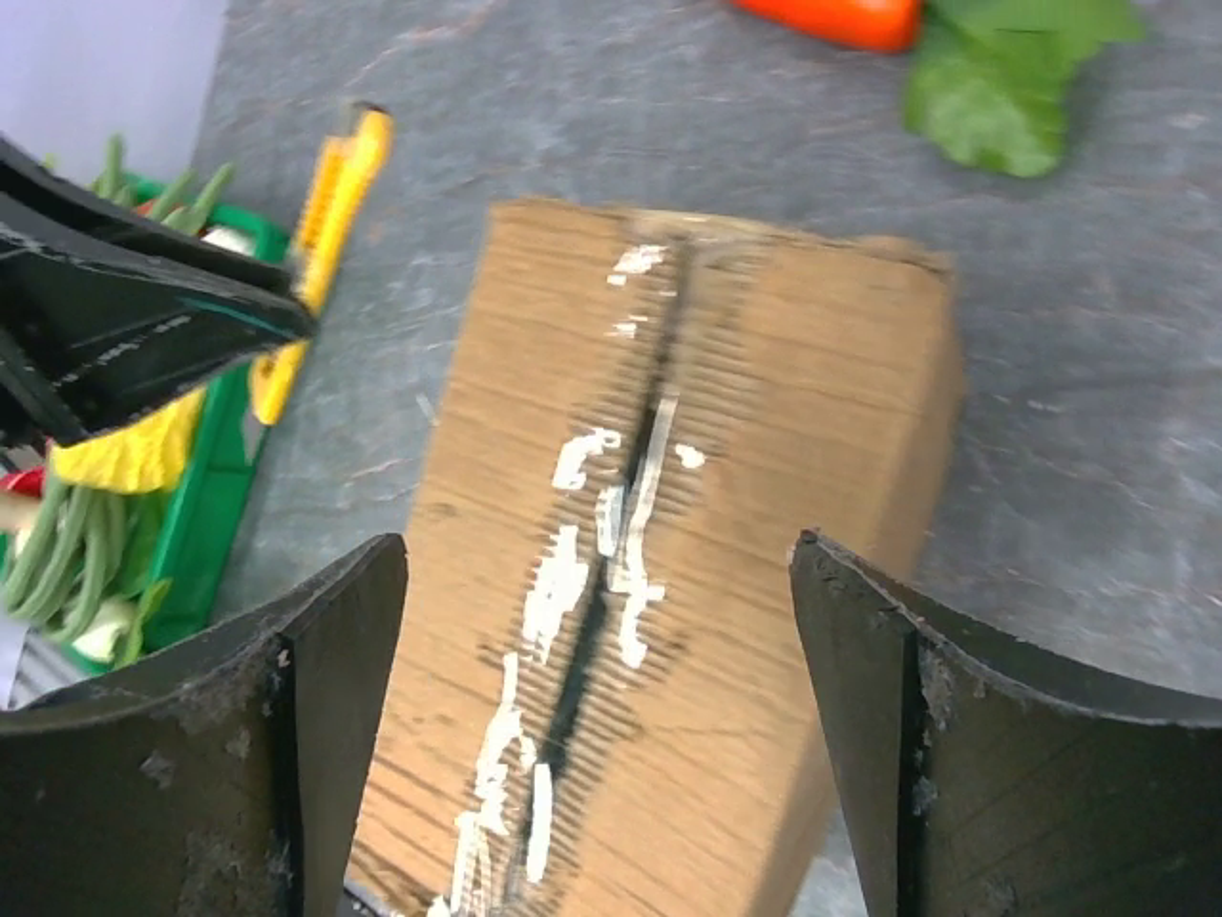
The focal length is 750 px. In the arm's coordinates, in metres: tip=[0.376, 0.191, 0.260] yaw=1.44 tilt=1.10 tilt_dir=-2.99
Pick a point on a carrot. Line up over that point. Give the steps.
Carrot: pixel (881, 27)
Going straight down, the gripper lands at: (720, 555)
Gap right in the picture ≈ 0.040 m
Gap up in the picture ≈ 0.247 m
Picture right, in the arm's axes = (cos(yaw), sin(yaw)) = (cos(1.44), sin(1.44)) = (0.130, 0.991)
Picture up, in the arm's axes = (-sin(yaw), cos(yaw)) = (-0.991, 0.130)
Move = gap right × picture right + gap up × picture up = 0.040 × (0.130, 0.991) + 0.247 × (-0.991, 0.130) = (-0.240, 0.072) m
New position = tip + move = (0.376, 0.191) + (-0.240, 0.072) = (0.136, 0.263) m
Distance to move = √((-0.240)² + 0.072²) = 0.251 m
Lined up already (within 0.02 m)? 0.251 ≥ 0.02, so no
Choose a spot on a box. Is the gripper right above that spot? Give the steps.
Box: pixel (684, 390)
Going straight down, the gripper lands at: (720, 555)
Gap right in the picture ≈ -0.008 m
Gap up in the picture ≈ 0.048 m
Picture right, in the arm's axes = (cos(yaw), sin(yaw)) = (cos(1.44), sin(1.44)) = (0.130, 0.991)
Picture up, in the arm's axes = (-sin(yaw), cos(yaw)) = (-0.991, 0.130)
Move = gap right × picture right + gap up × picture up = -0.008 × (0.130, 0.991) + 0.048 × (-0.991, 0.130) = (-0.049, -0.002) m
New position = tip + move = (0.376, 0.191) + (-0.049, -0.002) = (0.327, 0.189) m
Distance to move = √((-0.049)² + (-0.002)²) = 0.049 m
Lined up (within 0.02 m)? 0.049 ≥ 0.02, so no
